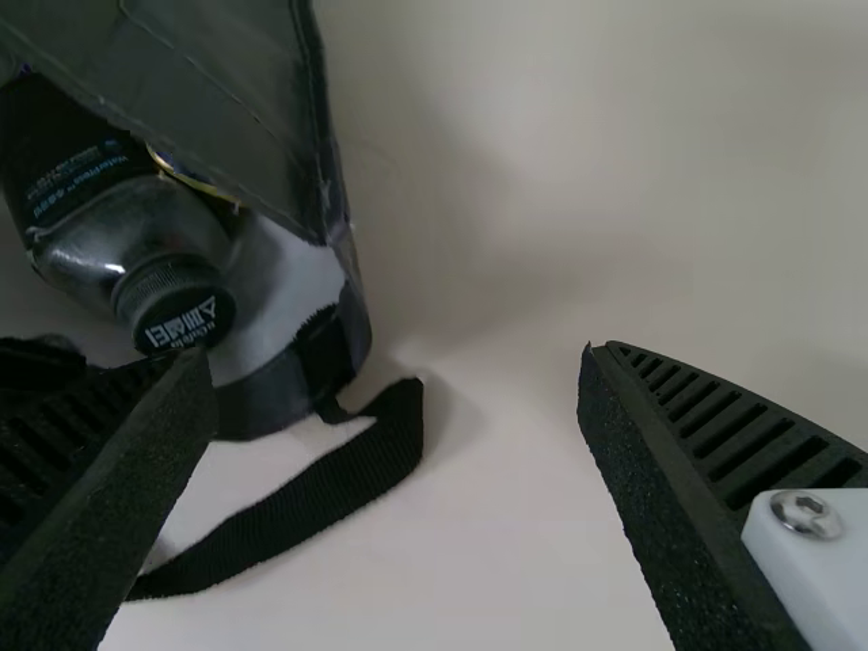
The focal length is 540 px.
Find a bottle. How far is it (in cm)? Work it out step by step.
Pixel: (115, 233)
Endpoints: (46, 280), (156, 166)
Size in pixels = √((156 − 46)² + (280 − 166)²) = 158 px
Actual size ≈ 5.9 cm
Distance from the camera = focal length × actual size / size in pixels = 540 × 5.9 / 158 = 20.2 cm
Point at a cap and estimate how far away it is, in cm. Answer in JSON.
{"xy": [176, 304], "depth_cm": 18.7}
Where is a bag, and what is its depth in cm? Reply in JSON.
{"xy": [200, 94], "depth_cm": 11.4}
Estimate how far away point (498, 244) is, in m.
0.20
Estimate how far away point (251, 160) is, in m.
0.12
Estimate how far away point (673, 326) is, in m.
0.17
